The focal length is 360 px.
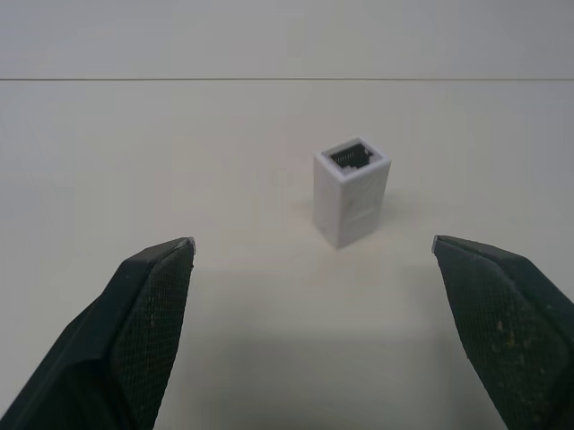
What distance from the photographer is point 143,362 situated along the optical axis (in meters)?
0.066

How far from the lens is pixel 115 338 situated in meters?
0.058

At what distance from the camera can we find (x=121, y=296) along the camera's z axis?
65mm

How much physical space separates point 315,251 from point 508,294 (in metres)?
0.072

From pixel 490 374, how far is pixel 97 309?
0.079 m

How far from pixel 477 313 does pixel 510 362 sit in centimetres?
1.3

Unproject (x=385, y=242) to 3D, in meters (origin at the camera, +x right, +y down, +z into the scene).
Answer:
(0.037, 0.010, 0.133)

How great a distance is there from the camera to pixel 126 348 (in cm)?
6.1

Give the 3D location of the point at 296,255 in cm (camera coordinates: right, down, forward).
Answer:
(0.3, 1.4, 13.0)

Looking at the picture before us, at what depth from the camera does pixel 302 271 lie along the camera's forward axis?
0.414 ft

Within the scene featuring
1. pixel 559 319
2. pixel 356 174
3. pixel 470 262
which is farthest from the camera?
pixel 356 174

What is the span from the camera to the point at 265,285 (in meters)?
0.120

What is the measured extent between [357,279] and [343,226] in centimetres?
1.9

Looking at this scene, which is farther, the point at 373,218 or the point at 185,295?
the point at 373,218

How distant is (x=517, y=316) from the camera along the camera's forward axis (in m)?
0.066

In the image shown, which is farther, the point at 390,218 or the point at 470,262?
the point at 390,218

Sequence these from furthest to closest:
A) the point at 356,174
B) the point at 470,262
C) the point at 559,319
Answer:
the point at 356,174, the point at 470,262, the point at 559,319

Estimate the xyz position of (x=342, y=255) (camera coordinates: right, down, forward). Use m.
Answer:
(0.020, 0.015, 0.131)

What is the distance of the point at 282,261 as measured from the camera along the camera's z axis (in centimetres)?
12.8

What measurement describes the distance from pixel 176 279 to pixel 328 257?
0.062 metres

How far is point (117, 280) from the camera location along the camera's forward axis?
0.227ft

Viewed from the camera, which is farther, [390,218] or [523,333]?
[390,218]
